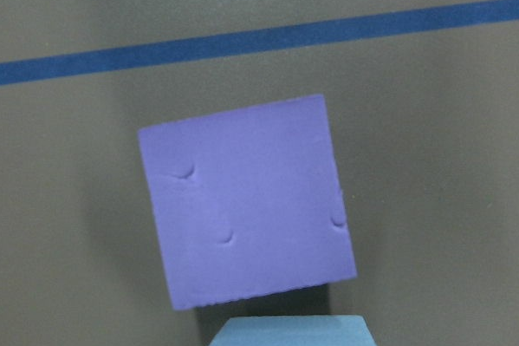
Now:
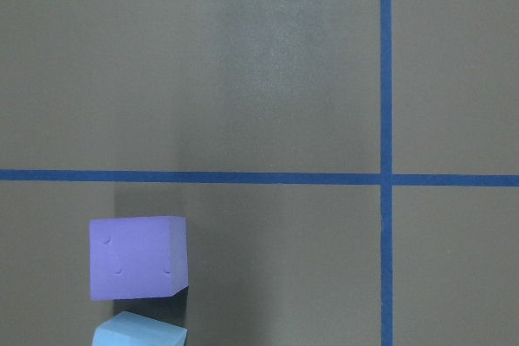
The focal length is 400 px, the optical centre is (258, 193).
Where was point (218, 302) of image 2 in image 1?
[388, 265]
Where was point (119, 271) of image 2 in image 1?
[227, 238]
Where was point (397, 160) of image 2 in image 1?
out of view
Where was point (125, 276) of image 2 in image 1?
[243, 246]
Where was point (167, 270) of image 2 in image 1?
[339, 221]
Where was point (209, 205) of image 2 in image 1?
[347, 85]
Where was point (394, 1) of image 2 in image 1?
out of view
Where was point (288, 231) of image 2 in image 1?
[506, 116]
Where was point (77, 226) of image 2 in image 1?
[98, 163]
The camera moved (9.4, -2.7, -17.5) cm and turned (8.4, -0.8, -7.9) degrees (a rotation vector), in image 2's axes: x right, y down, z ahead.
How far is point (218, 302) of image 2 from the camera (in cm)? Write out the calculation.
In image 1: (388, 265)
Lens distortion: small
Corrected for the turn = (388, 265) rotated by (-8.4, 0.8, 7.9) degrees = (384, 347)
Disparity in x = 384 - 218 = 166 px
Pixels from centre = 384 - 258 = 126 px
Depth = (focal length * move right - pixels from centre * move ahead) / disparity = (400 * 9.4 - 126 * (-17.5)) / 166 = (3760 - (-2205)) / 166 = 5965 / 166 = 35.9 cm
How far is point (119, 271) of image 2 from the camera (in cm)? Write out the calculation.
In image 1: (227, 238)
Lens distortion: small
Corrected for the turn = (227, 238) rotated by (-8.4, 0.8, 7.9) degrees = (222, 294)
Disparity in x = 222 - 119 = 103 px
Pixels from centre = 222 - 258 = -36 px
Depth = (focal length * move right - pixels from centre * move ahead) / disparity = (400 * 9.4 - (-36) * (-17.5)) / 103 = (3760 - 630) / 103 = 3130 / 103 = 30.4 cm
